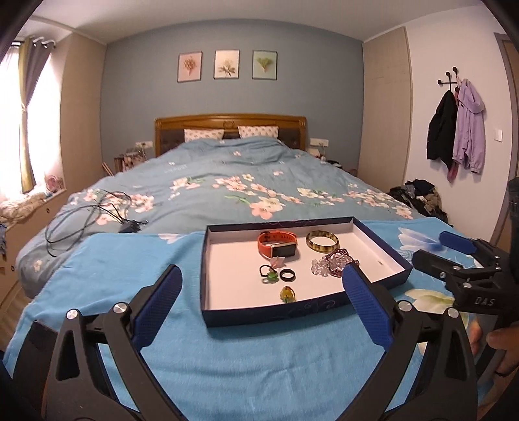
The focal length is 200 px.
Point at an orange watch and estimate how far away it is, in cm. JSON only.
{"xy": [287, 246], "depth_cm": 30.1}
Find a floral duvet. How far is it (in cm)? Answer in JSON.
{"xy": [204, 183], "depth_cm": 76.7}
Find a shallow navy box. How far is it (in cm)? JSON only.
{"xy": [235, 296], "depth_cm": 23.3}
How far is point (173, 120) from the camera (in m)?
2.002
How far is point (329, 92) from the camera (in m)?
2.136
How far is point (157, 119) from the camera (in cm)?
198.0
